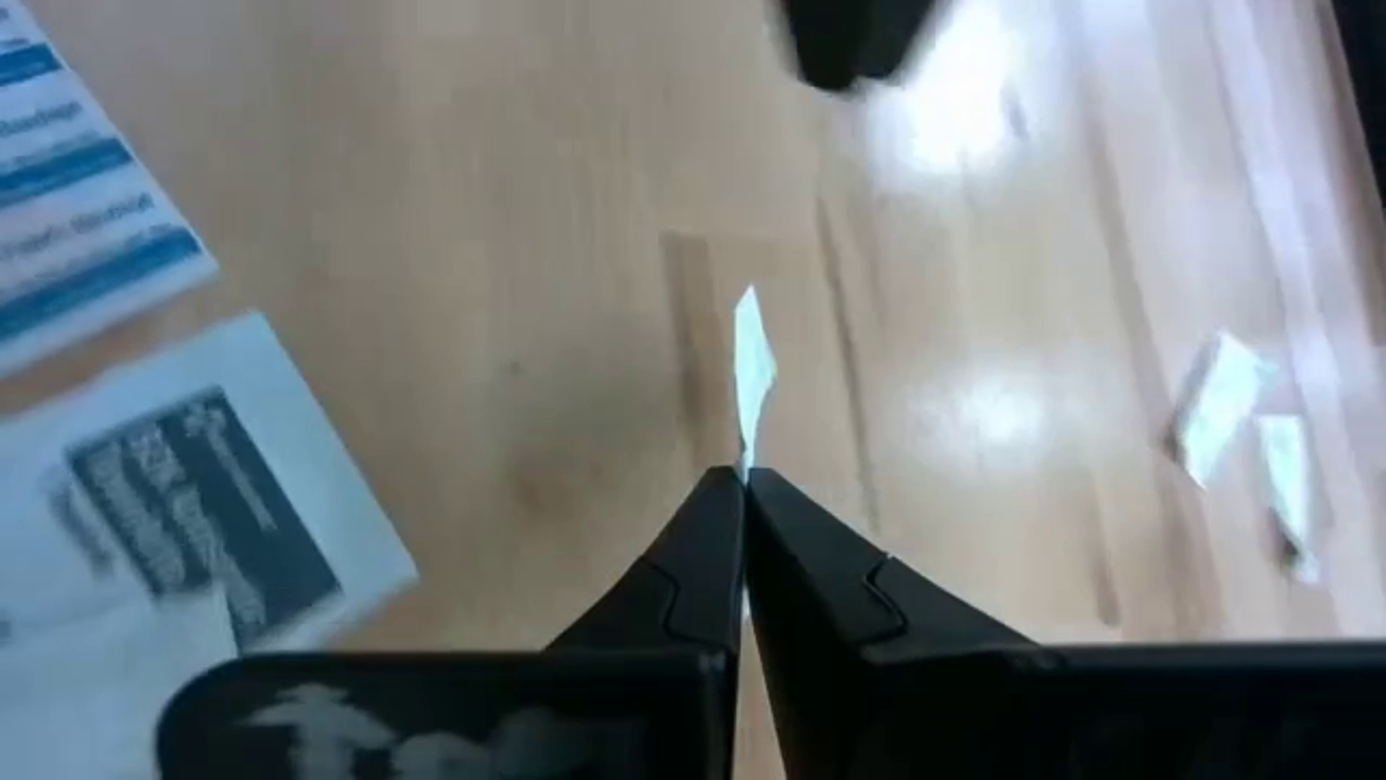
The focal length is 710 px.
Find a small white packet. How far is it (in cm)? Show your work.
Pixel: (1283, 430)
Endpoints: (1280, 416), (1301, 582)
Apparent size = sqrt((1301 - 1280)**2 + (582 - 416)**2) = 167 px
Real size ~ 6.0 cm
Distance = focal length * real size / apparent size = 710 * 6.0 / 167 = 25.5 cm
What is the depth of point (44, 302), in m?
0.097
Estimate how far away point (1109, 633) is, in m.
0.195
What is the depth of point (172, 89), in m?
0.109
